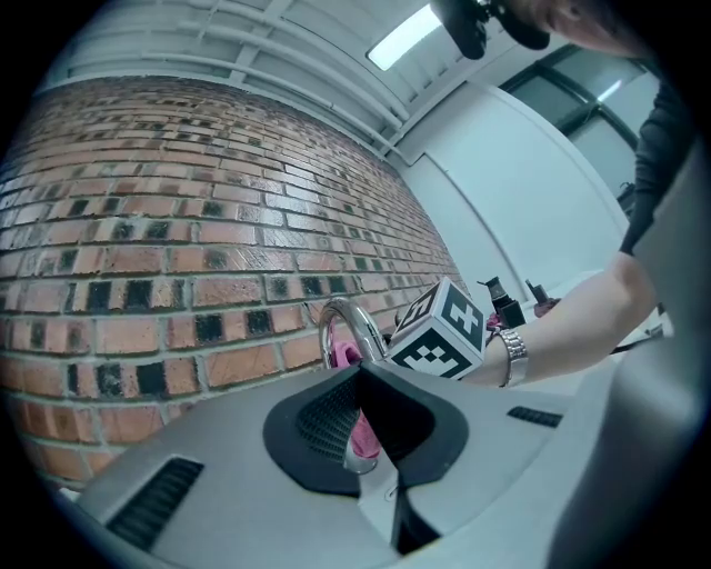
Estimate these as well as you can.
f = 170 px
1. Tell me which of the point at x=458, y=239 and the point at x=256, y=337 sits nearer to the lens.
The point at x=256, y=337.
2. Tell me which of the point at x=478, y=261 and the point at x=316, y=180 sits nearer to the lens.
The point at x=316, y=180.
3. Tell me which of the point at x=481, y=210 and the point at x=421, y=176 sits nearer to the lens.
The point at x=481, y=210.
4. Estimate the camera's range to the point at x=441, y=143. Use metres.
1.297 m.
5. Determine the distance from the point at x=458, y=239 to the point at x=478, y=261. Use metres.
0.259 m.
